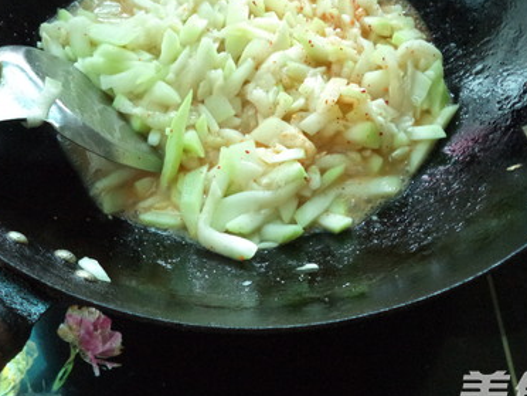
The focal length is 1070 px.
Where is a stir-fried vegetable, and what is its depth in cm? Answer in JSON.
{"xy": [257, 85], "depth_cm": 46.2}
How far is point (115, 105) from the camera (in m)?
0.459
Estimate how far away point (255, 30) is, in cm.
46.9
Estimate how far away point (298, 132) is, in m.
0.451
